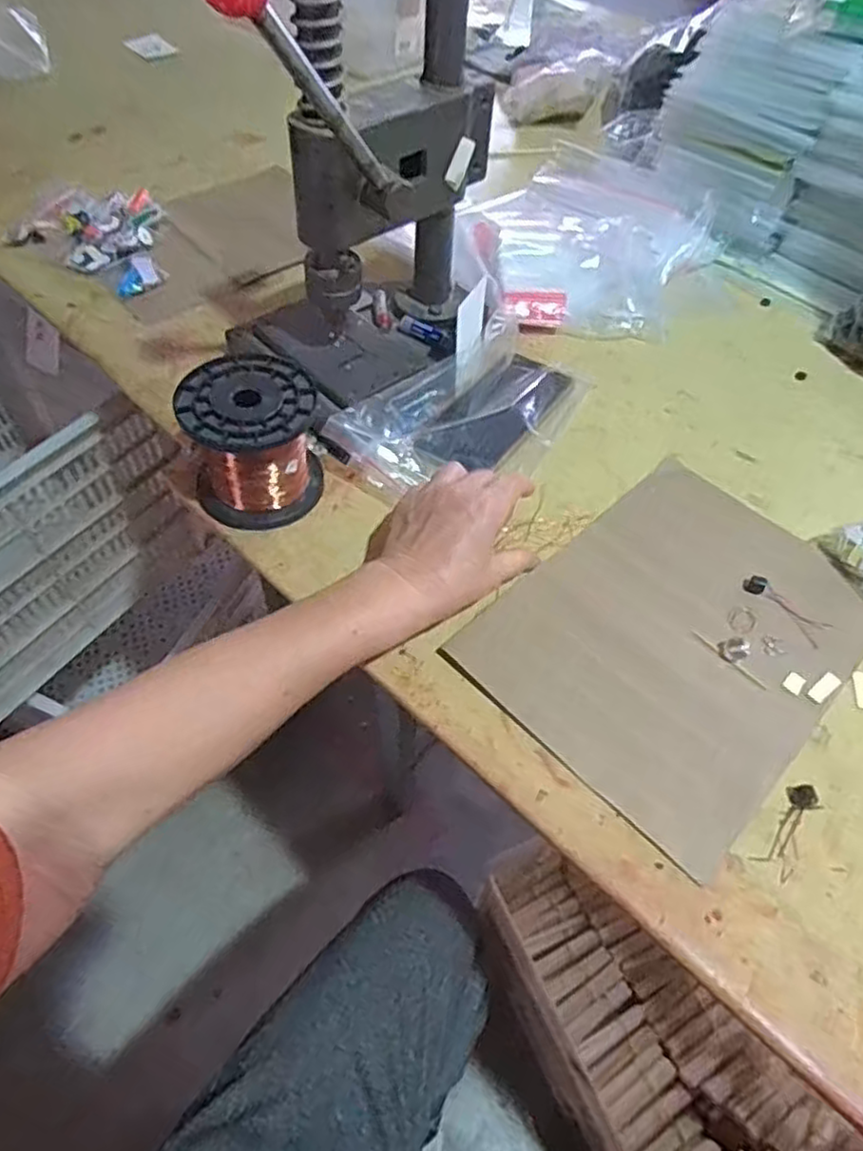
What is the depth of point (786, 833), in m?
0.398
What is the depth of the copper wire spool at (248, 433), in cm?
51.7
